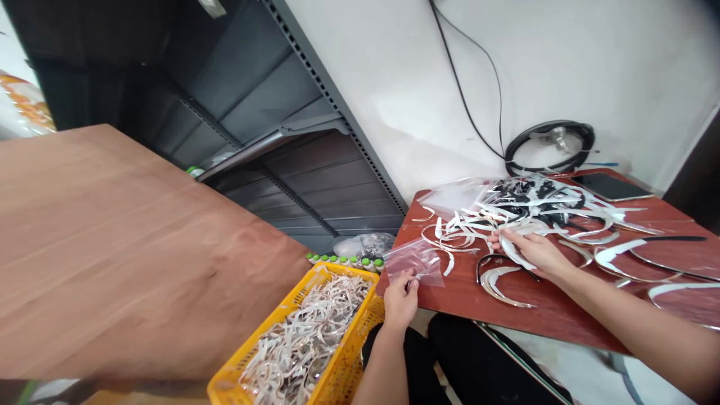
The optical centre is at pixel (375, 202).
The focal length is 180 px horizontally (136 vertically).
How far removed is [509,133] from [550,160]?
0.191 metres

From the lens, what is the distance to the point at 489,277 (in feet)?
1.187

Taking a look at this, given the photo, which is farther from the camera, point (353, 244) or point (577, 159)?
point (353, 244)

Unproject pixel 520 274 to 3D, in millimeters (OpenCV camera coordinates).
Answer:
(295, 194, 363)

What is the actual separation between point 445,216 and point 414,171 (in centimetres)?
31.1

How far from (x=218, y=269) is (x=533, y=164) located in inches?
56.00

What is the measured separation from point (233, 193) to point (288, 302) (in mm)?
1586

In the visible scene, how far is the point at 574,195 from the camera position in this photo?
472 millimetres

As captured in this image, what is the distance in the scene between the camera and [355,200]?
1054 millimetres

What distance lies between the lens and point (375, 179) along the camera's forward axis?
0.832 m

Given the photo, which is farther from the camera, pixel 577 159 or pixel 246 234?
pixel 246 234

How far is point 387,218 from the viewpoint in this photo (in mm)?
1097

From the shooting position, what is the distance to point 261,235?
984mm

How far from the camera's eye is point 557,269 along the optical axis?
286mm

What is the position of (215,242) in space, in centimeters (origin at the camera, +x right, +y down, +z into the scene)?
(-75.4, 25.0, 84.0)

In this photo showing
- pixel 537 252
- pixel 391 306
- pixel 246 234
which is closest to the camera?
pixel 537 252

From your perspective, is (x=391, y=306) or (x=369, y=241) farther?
(x=369, y=241)

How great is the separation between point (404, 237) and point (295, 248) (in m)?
0.900

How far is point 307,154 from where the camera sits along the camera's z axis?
833 mm

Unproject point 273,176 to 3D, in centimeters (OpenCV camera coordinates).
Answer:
(-63.3, -21.8, 110.0)

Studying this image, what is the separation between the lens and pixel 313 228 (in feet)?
4.657

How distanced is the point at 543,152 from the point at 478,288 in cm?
57.5

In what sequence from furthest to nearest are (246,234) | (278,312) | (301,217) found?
1. (301,217)
2. (246,234)
3. (278,312)
